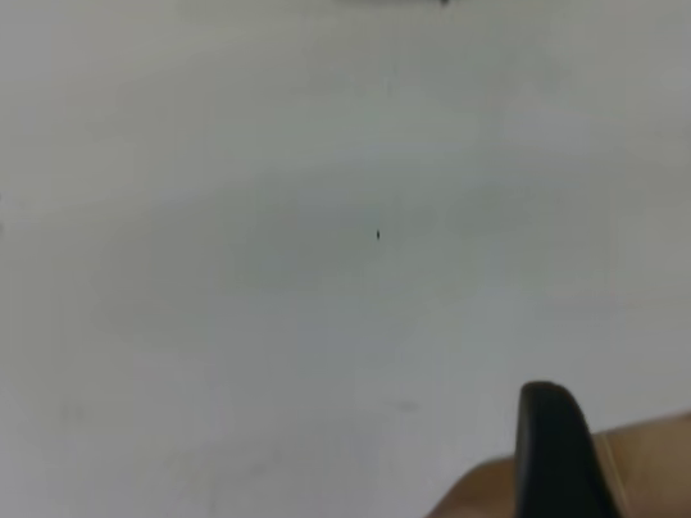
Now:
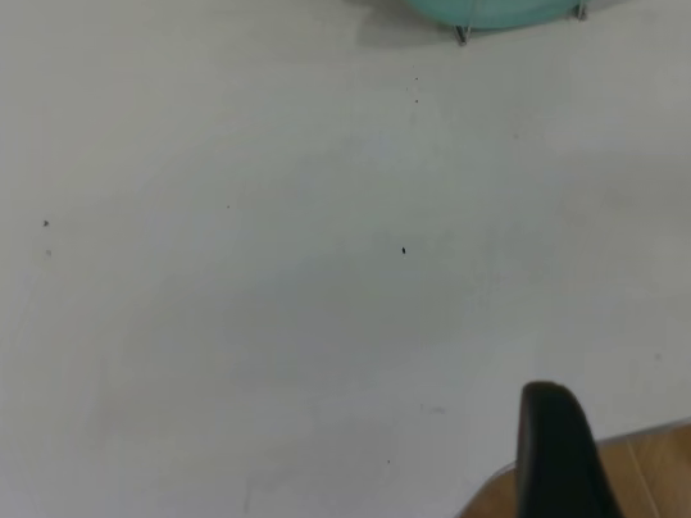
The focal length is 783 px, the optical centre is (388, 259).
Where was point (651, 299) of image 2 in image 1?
[634, 288]
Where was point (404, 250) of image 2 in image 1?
[381, 230]
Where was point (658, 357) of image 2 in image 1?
[639, 349]
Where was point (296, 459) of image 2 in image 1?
[267, 455]
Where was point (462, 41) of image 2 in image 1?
[444, 0]
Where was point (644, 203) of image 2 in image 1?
[630, 184]
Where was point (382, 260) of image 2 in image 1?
[358, 242]
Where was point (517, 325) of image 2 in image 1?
[497, 313]
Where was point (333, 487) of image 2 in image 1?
[305, 485]
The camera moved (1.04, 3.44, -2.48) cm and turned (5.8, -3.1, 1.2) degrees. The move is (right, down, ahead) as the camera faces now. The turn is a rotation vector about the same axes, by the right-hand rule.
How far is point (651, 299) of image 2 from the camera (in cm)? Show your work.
Same point in image 1: (634, 288)
Lens distortion: small
Without the rotation = (634, 288) rotated by (-5.8, 3.1, -1.2) degrees = (685, 363)
Parallax in y = 363 - 299 = 64 px
Pixels from centre = 363 - 259 = 104 px
Depth = (focal length * move down - pixels from centre * move ahead) / parallax = (783 * 3.44 - 104 * (-2.48)) / 64 = (2693.52 - (-257.92)) / 64 = 2951.44 / 64 = 46.1 cm
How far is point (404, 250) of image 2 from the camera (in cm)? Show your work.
Same point in image 1: (381, 230)
Lens distortion: small
Without the rotation = (381, 230) rotated by (-5.8, 3.1, -1.2) degrees = (424, 309)
Parallax in y = 309 - 250 = 59 px
Pixels from centre = 309 - 259 = 50 px
Depth = (focal length * move down - pixels from centre * move ahead) / parallax = (783 * 3.44 - 50 * (-2.48)) / 59 = (2693.52 - (-124)) / 59 = 2817.52 / 59 = 47.8 cm
